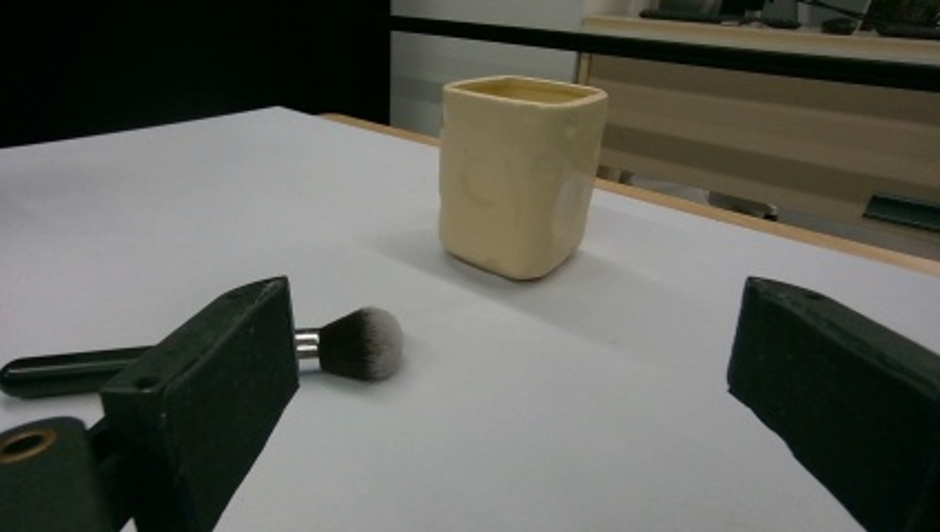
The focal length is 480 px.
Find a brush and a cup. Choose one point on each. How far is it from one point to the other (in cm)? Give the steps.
Brush: pixel (353, 346), depth ~ 21.4 cm
Cup: pixel (524, 123), depth ~ 25.2 cm
Difference in the image plane ~ 13.7 cm
Depth difference = 25.2 - 21.4 = 3.8 cm
Distance = sqrt(difference in the image plane**2 + depth difference**2) = sqrt(13.7**2 + 3.8**2) = 14.2 cm
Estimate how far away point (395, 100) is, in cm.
191.7
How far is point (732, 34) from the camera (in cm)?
118.9
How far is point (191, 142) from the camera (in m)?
0.534
